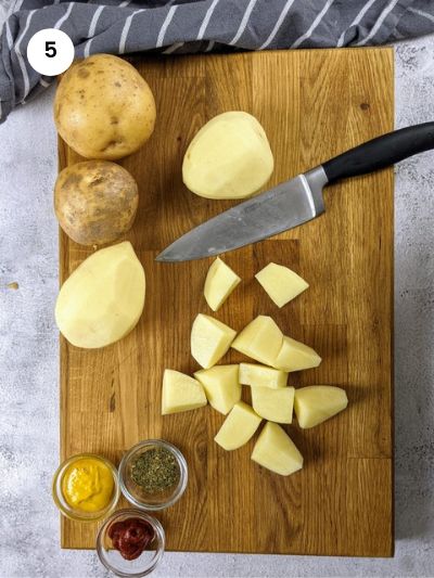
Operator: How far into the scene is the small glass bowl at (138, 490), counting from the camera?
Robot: 0.844 meters
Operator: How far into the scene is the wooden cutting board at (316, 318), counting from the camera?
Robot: 0.849 meters
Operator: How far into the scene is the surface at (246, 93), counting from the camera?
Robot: 0.841 meters
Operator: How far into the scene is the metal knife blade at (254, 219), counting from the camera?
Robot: 0.815 meters
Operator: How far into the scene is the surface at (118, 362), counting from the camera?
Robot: 0.857 meters
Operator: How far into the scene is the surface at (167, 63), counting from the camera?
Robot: 0.843 meters
